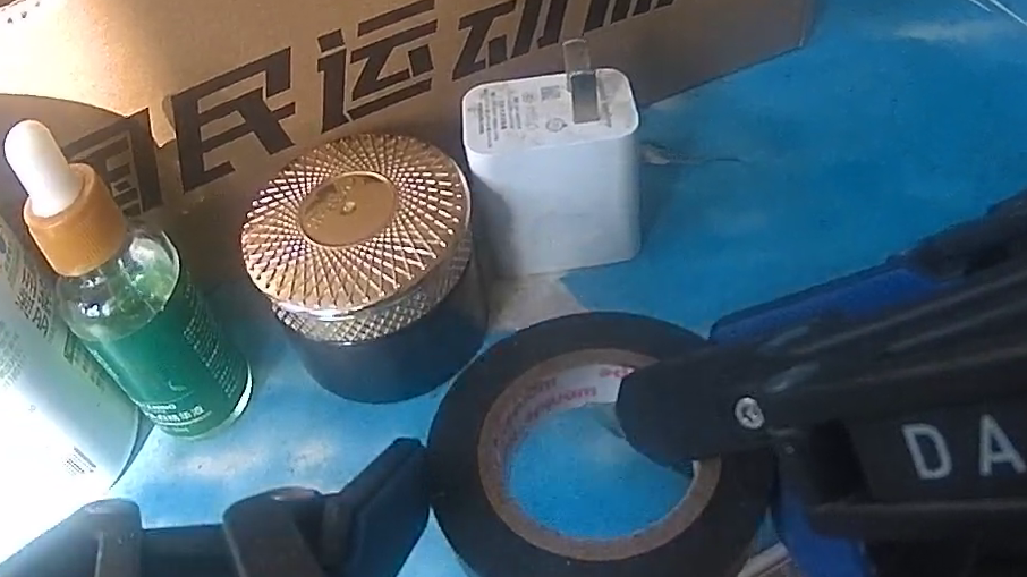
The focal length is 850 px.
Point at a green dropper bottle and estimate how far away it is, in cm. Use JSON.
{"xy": [141, 302], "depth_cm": 17.6}
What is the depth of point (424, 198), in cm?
20.2
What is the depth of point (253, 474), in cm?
20.5
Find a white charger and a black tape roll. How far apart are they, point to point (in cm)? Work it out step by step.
White charger: pixel (554, 171), depth ≈ 21.3 cm
Black tape roll: pixel (594, 483), depth ≈ 20.0 cm
Gap in the image plane ≈ 7.7 cm
Depth gap = 21.3 - 20.0 = 1.3 cm
Total distance = sqrt(gap in the image plane^2 + depth gap^2) = sqrt(7.7^2 + 1.3^2) = 7.8 cm
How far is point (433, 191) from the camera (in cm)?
20.3
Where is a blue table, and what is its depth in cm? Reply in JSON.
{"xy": [934, 120], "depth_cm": 28.0}
